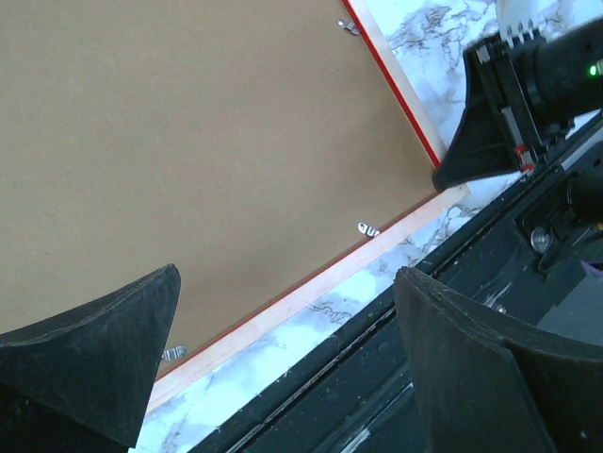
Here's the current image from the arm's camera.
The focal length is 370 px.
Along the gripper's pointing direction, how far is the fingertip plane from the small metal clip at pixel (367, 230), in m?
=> 0.122 m
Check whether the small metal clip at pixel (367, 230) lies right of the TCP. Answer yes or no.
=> yes
